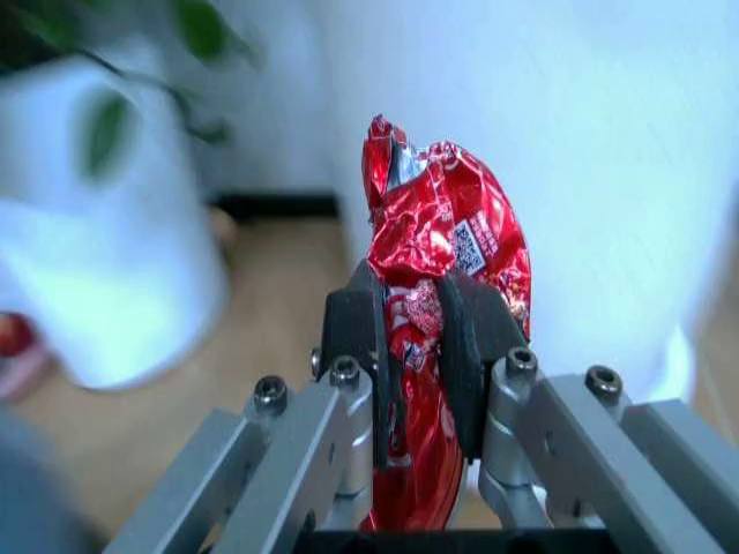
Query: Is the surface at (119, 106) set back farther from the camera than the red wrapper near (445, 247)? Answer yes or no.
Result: yes
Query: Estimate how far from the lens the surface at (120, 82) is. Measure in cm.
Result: It's roughly 55.7 centimetres from the lens.
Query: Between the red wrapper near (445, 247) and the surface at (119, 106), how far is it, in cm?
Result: Roughly 48.3 centimetres in a straight line.
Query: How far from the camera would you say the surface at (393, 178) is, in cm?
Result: 13.2 centimetres.
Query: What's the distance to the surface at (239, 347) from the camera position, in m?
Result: Somewhere near 0.721 metres.
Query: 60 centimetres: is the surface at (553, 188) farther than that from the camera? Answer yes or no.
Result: no
